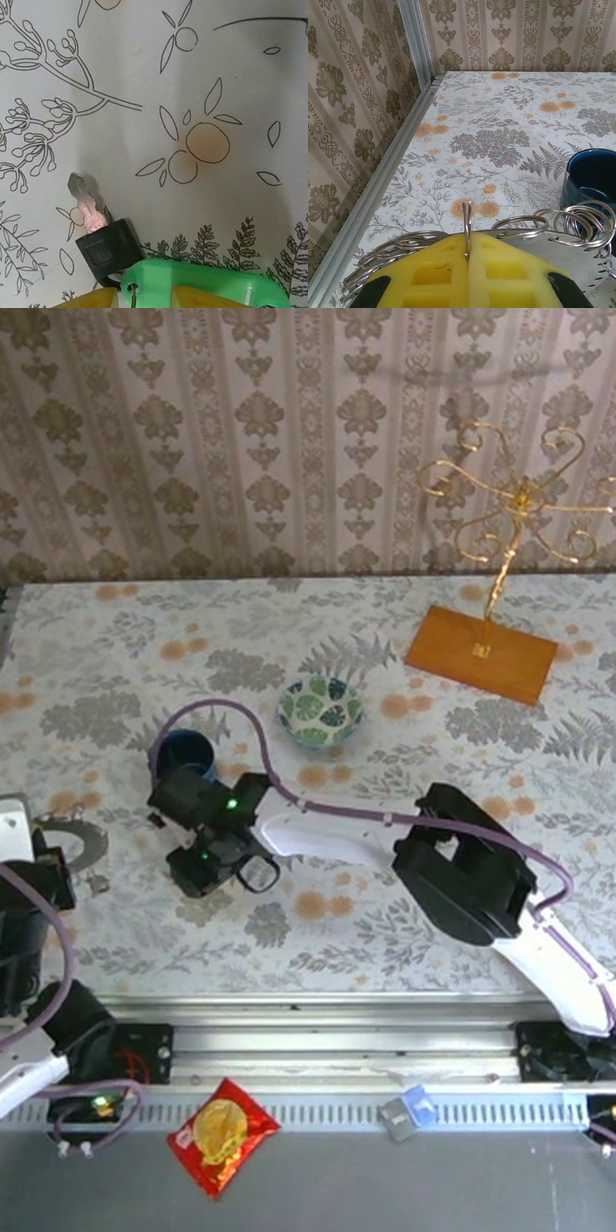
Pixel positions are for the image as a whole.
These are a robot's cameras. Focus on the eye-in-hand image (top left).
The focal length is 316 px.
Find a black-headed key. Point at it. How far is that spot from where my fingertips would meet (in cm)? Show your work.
Where the fingertips would meet: at (145, 302), depth ≈ 9.3 cm
Black-headed key: at (110, 248), depth ≈ 9.8 cm
Forward = object depth − fingertip depth = 9.8 − 9.3 = 0.5 cm
Right of the fingertips ≈ -1.1 cm
Down from the fingertips ≈ -1.5 cm
Straight-line distance = √(forward² + right² + down²) = √(0.5² + (-1.1)² + (-1.5)²) = 1.9 cm
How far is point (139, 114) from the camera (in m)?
0.095
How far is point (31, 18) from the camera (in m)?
0.102
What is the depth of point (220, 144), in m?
0.090
